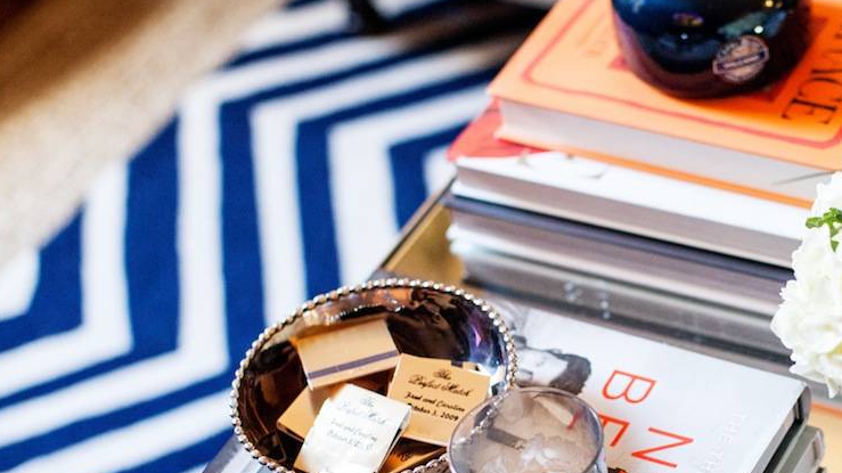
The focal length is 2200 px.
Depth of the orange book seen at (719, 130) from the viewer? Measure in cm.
121.5cm
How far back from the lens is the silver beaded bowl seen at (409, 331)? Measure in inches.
45.3in
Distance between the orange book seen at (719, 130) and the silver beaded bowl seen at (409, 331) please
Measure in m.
0.207m
